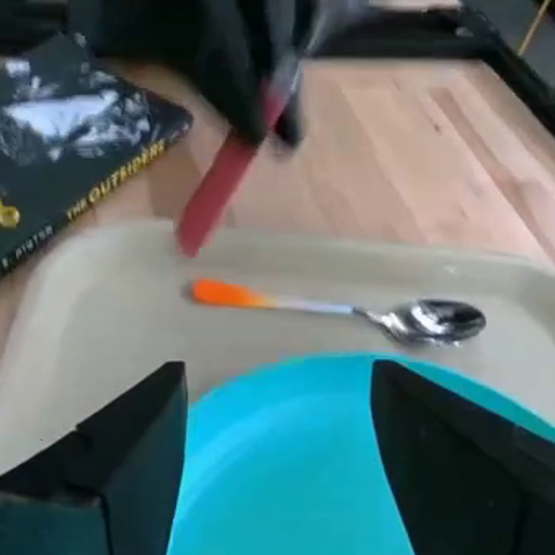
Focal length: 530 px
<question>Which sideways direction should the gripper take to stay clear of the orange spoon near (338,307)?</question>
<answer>Left</answer>
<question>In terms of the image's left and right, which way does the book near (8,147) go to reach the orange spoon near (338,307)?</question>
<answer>Right</answer>
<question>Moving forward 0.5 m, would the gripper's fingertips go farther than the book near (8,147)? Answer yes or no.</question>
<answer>Yes</answer>
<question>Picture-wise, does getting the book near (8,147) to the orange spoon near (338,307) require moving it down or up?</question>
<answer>Down</answer>
